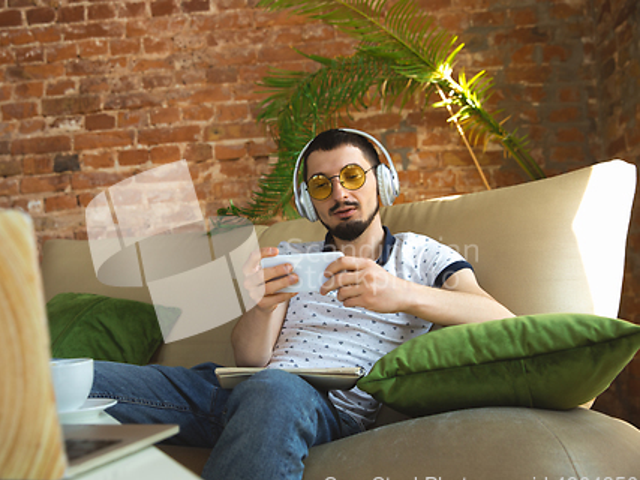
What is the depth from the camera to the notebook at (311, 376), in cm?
103.5
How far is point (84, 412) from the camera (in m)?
0.60
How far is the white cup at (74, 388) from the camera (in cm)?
59.1
